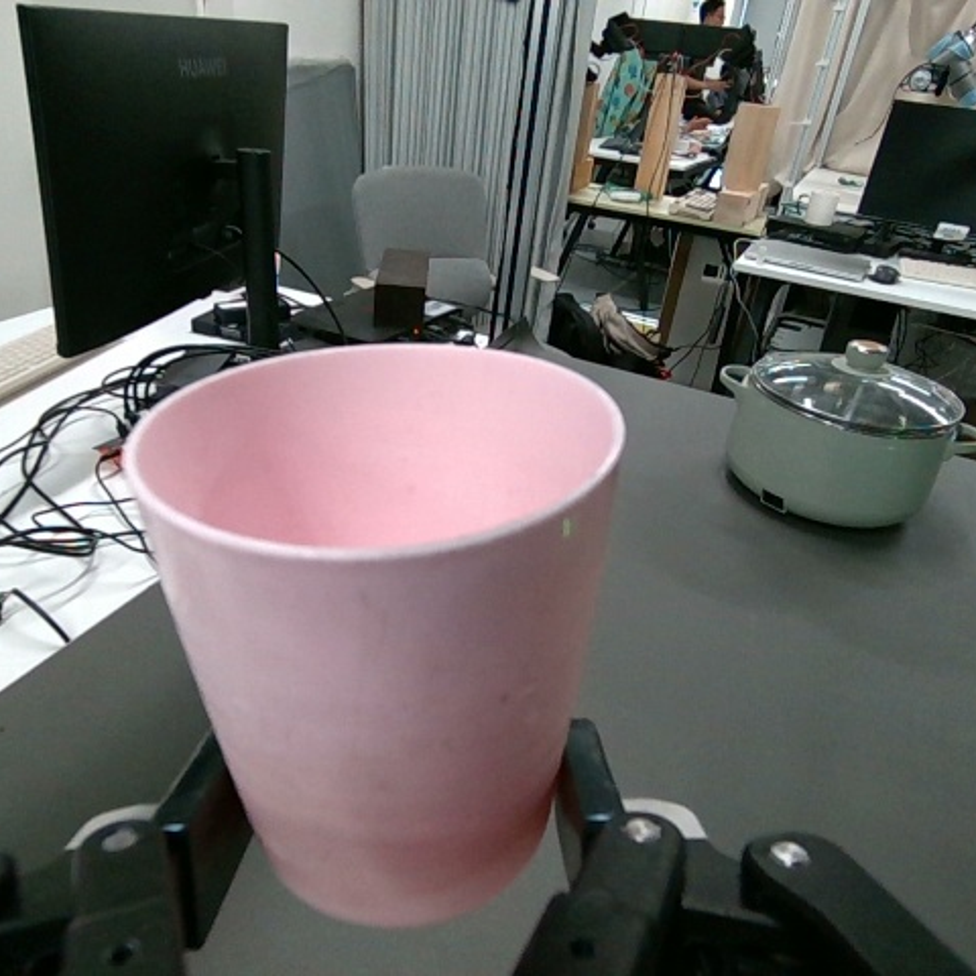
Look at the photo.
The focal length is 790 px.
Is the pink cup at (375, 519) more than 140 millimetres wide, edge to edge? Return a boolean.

False

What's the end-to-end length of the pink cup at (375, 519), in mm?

About 97 millimetres.

